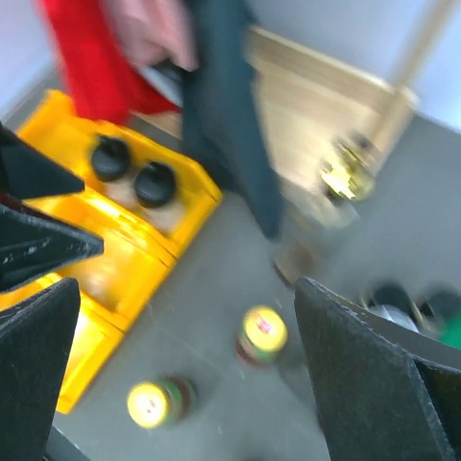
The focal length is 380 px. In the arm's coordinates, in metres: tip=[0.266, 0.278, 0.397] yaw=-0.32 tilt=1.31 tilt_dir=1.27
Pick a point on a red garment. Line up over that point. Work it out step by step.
Red garment: pixel (107, 88)
Where the gripper would land: (213, 372)
Offset right in the picture ≈ -0.098 m
Offset up in the picture ≈ 0.257 m
Picture right, in the arm's axes = (cos(yaw), sin(yaw)) = (cos(-0.32), sin(-0.32)) = (0.949, -0.315)
Picture up, in the arm's axes = (-sin(yaw), cos(yaw)) = (0.315, 0.949)
Move = offset right * picture right + offset up * picture up = -0.098 * (0.949, -0.315) + 0.257 * (0.315, 0.949) = (-0.012, 0.275) m
Target = tip + move = (0.266, 0.278) + (-0.012, 0.275) = (0.254, 0.553) m
Length of the move = sqrt((-0.012)^2 + 0.275^2) = 0.275 m
Lined up to begin with (within 0.02 m)? 0.275 >= 0.02, so no
